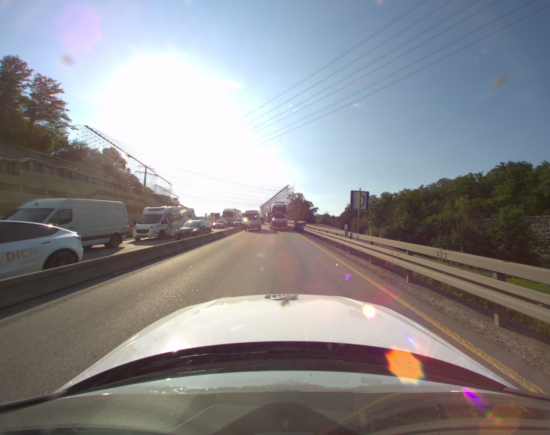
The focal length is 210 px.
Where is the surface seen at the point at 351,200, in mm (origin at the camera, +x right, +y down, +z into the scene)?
(3162, -664, 8934)

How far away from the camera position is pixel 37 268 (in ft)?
16.6

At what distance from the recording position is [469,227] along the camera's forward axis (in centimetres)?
5174

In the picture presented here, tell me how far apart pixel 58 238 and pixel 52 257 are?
1.88 ft

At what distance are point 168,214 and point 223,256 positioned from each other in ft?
37.8

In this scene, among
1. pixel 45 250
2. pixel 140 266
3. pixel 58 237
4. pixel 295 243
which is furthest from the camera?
pixel 295 243

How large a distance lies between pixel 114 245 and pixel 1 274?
8.28 metres

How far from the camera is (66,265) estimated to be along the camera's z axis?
18.8 feet

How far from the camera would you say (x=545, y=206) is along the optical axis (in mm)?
68875

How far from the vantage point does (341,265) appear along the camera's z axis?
6.67 m

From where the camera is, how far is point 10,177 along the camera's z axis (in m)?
40.0

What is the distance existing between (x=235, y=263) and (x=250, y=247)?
3.80 m

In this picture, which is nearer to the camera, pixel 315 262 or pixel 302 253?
pixel 315 262

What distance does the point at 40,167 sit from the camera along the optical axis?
46482mm

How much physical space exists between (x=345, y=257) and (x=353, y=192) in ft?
9.26

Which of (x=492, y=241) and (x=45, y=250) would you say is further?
(x=492, y=241)

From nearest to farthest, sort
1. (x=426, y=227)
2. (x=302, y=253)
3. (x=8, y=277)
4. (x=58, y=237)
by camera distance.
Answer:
(x=8, y=277), (x=58, y=237), (x=302, y=253), (x=426, y=227)

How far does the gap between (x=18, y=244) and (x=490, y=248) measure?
232 ft

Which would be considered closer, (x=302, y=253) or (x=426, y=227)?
(x=302, y=253)

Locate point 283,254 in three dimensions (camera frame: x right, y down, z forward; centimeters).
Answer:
(18, 160, 866)

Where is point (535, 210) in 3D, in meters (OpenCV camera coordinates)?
(85.97, -1.82, 68.99)

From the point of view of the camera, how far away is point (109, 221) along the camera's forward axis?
11428mm

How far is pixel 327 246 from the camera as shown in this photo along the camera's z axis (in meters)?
11.2
